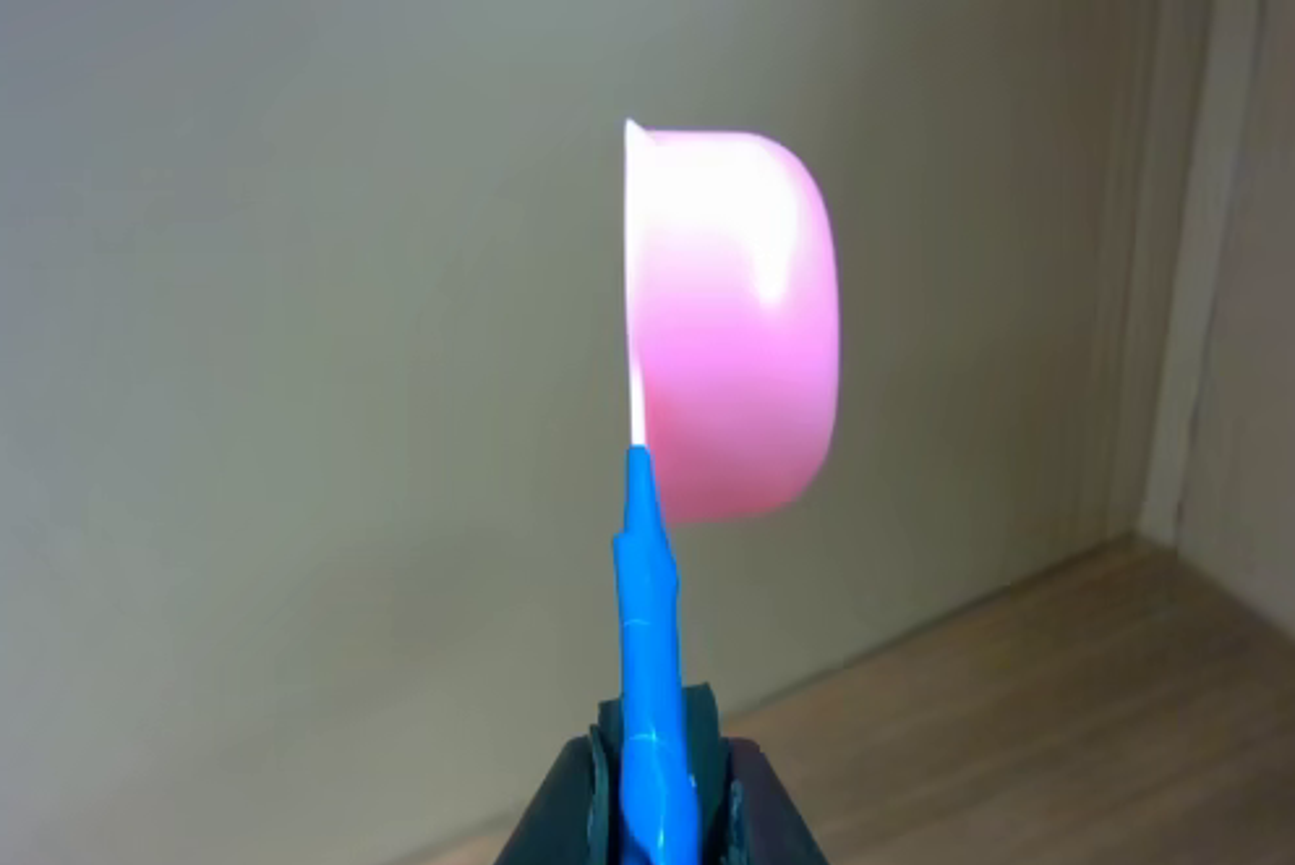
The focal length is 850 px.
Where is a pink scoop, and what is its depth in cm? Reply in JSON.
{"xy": [732, 286], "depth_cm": 13.1}
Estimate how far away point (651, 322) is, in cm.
13.2
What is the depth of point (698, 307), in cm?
13.1
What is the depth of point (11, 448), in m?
0.380
